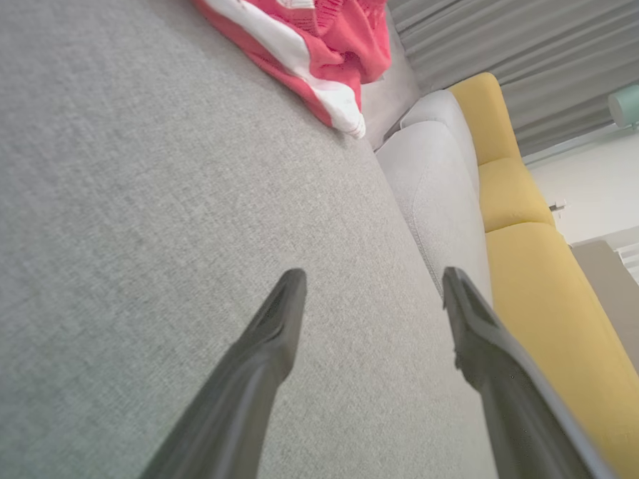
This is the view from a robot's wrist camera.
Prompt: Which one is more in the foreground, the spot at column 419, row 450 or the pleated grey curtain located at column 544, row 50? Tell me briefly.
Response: The spot at column 419, row 450 is closer to the camera.

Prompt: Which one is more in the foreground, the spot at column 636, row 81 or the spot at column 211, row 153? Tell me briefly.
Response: The spot at column 211, row 153 is closer to the camera.

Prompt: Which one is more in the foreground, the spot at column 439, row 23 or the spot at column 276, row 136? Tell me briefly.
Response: The spot at column 276, row 136 is closer to the camera.

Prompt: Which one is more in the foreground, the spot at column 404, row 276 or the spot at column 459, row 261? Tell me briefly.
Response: The spot at column 404, row 276 is closer to the camera.

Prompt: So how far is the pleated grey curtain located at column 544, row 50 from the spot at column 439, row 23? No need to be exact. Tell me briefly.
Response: Roughly 0.99 meters.

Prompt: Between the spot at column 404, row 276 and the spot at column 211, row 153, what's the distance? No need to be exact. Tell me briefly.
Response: 0.22 meters or so.

